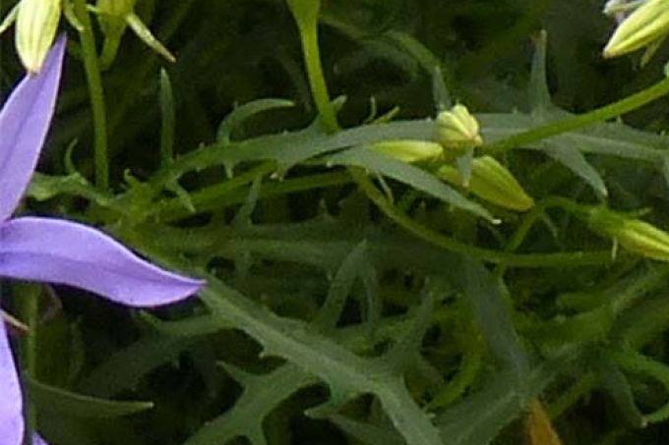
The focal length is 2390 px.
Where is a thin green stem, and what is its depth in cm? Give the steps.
Position in the image: (475, 249)
Edge pixels: (353, 180), (607, 262)
Size in the image = sqrt((607 - 353)^2 + (262 - 180)^2) = 267 px
Actual size: about 2.6 cm
Depth = focal length * actual size / size in the image = 2390 * 2.6 / 267 = 23.3 cm
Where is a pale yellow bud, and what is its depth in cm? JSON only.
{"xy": [642, 238], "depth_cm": 21.9}
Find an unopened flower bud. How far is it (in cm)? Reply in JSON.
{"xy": [663, 13], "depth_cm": 21.0}
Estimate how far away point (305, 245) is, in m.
0.238
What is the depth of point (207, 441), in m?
0.232
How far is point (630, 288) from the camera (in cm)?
23.7
